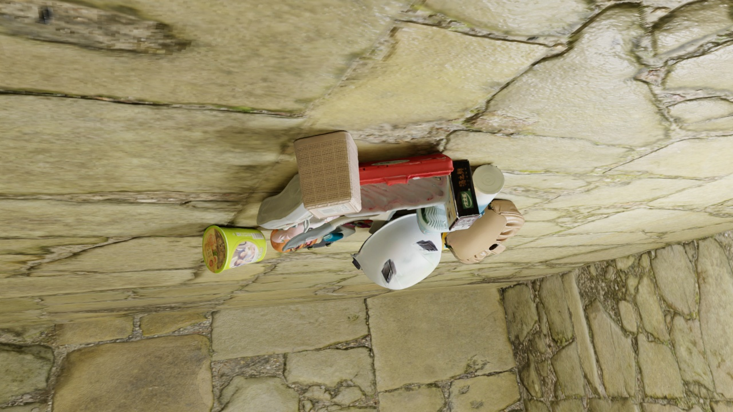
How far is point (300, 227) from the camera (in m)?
1.163
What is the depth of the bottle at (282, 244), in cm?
132.1
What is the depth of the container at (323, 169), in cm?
82.7
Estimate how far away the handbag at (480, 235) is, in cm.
135.9
